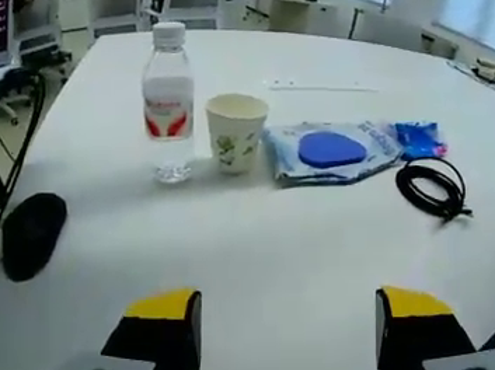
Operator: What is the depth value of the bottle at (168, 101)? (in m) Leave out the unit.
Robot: 0.265
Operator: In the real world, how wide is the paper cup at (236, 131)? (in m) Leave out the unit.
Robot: 0.059
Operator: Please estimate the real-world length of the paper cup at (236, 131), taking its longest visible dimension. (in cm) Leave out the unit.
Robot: 9.8
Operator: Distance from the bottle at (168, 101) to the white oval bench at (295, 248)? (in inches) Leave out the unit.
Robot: 7.4
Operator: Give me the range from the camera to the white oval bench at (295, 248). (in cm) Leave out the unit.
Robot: 28.1
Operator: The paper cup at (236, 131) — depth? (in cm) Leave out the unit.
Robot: 31.7
